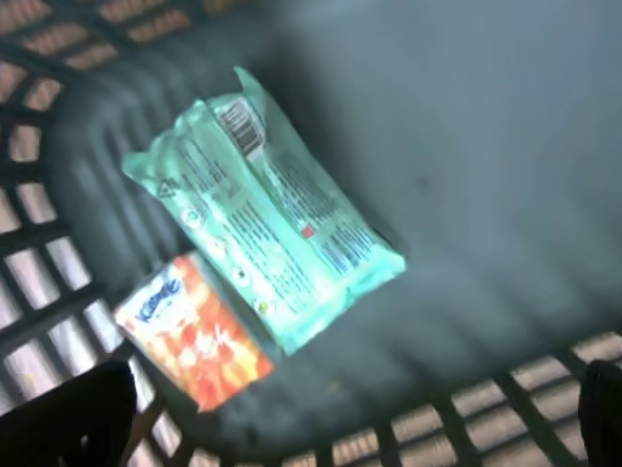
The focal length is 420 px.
If a scanner read this picture from top to bottom, which of the teal pack near x=266, y=209 or the small orange pack near x=196, y=339 would get scanned first?
the teal pack
If the camera pans left, does the small orange pack near x=196, y=339 leave the frame later or earlier than whatever is at the centre right now?
later
